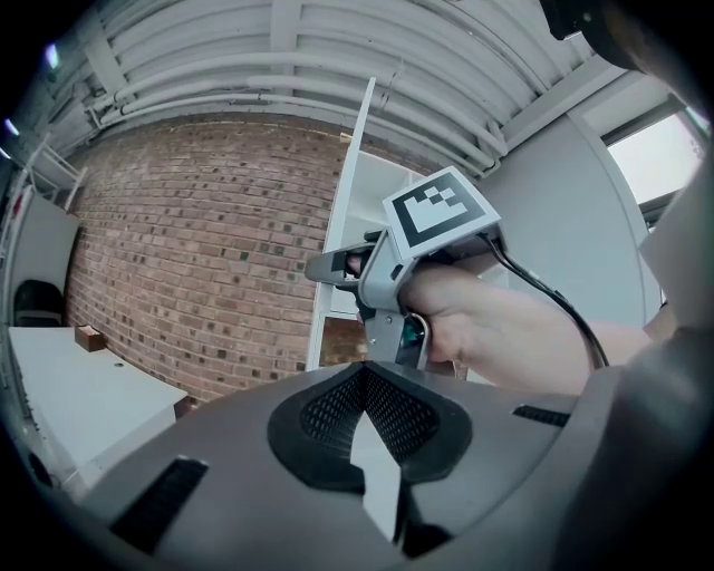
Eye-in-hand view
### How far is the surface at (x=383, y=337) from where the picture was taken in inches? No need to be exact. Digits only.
5

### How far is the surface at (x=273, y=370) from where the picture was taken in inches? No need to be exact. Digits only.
27

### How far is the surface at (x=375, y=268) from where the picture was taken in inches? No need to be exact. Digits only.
5

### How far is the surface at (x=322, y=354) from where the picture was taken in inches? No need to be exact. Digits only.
29

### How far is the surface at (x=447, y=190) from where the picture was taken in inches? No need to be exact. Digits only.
4

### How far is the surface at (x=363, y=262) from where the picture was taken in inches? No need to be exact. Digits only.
6

